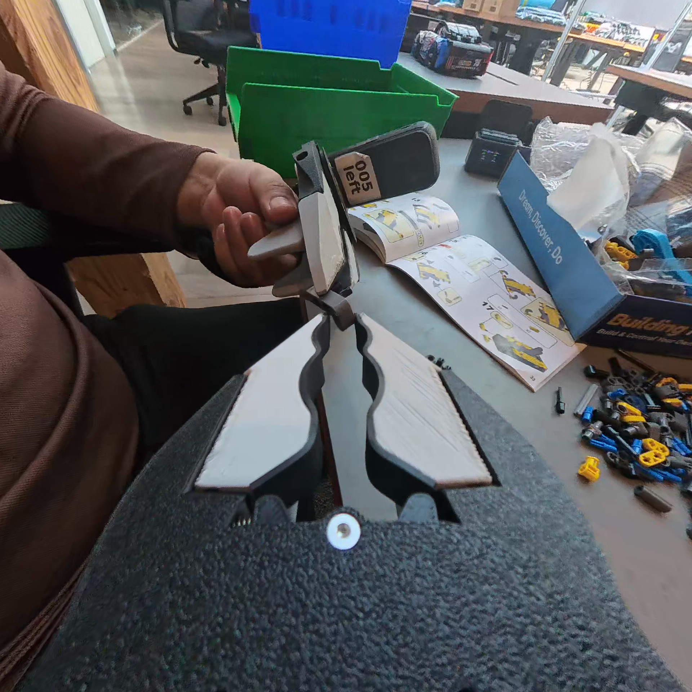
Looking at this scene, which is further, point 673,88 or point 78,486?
point 673,88

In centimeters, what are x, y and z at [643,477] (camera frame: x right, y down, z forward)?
(19.7, 8.7, 19.2)

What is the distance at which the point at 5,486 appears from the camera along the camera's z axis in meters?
0.155

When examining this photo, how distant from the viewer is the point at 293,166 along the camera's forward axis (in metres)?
0.401

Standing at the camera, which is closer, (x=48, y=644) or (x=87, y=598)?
(x=87, y=598)

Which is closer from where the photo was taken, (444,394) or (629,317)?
(444,394)

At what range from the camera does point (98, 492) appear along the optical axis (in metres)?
0.205

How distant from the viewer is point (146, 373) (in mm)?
311

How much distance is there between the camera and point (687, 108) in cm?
148.7

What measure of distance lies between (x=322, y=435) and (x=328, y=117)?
15.07 inches

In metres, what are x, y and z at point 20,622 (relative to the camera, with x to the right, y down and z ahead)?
(-0.185, 0.157, 0.165)

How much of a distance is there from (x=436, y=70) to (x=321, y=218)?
79.4cm

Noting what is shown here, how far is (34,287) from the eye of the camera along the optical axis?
215mm

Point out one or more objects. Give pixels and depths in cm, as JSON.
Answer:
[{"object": "open booklet", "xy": [468, 284], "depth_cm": 29.5}, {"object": "blue box", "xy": [561, 258], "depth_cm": 29.6}]

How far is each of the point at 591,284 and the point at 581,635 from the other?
297 millimetres

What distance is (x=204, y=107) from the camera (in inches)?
104.44

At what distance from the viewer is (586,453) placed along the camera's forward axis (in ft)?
0.660

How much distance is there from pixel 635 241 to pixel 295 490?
1.420 ft
